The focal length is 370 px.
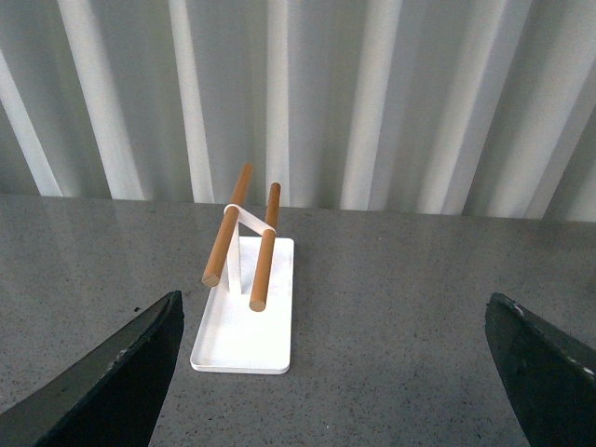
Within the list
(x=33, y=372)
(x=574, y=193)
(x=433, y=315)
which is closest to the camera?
(x=33, y=372)

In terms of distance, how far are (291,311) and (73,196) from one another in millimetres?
518

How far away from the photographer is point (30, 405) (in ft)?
0.199

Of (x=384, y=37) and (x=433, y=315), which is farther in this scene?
(x=384, y=37)

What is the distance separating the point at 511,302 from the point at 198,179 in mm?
647

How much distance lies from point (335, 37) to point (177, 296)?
57.1cm

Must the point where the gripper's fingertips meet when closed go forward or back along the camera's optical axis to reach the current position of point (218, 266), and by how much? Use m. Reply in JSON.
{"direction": "forward", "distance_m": 0.237}

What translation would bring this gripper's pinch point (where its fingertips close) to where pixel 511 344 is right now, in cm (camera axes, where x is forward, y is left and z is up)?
(-1.4, -4.2, -0.6)

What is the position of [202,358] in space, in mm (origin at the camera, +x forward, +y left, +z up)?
(410, 105, -142)

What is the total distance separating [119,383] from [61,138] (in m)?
0.735

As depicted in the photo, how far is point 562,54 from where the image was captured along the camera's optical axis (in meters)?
0.560

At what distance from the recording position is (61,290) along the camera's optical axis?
493 mm

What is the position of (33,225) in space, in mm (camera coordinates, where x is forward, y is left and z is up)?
(622, 445, 6)

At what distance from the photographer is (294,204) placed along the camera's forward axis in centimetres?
71.3

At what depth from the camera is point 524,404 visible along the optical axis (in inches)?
3.34

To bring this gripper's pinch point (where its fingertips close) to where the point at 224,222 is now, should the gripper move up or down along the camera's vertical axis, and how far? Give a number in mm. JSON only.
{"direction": "up", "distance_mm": 29}

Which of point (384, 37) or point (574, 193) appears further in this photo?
point (574, 193)

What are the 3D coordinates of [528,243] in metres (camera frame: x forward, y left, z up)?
(0.646, -0.405, -0.025)

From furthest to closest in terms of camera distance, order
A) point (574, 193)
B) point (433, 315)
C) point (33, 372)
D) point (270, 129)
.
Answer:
point (574, 193) → point (270, 129) → point (433, 315) → point (33, 372)

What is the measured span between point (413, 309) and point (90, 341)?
39.9cm

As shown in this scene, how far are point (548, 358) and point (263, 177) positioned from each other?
65.4 centimetres

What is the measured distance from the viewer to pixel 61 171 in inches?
26.81

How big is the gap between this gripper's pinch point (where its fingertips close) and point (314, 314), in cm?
38.5

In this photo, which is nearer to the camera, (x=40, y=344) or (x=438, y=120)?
(x=40, y=344)

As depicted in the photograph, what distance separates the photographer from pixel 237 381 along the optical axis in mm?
389

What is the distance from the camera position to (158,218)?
0.660 m

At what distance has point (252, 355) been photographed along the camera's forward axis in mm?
416
